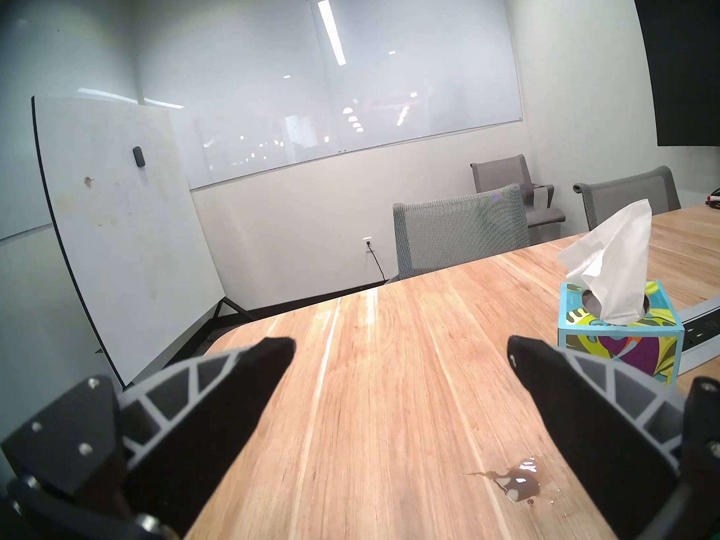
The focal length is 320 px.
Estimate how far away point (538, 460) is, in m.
0.297
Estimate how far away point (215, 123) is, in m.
2.238
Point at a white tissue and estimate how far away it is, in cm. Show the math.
Position in the image: (612, 262)
Edges: (597, 226), (644, 295)
Apparent size = √((644 - 597)² + (295 - 226)²) = 83 px
Physical size ≈ 7.8 cm
Depth = focal length × physical size / apparent size = 320 × 7.8 / 83 = 30.1 cm
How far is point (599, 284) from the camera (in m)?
0.280
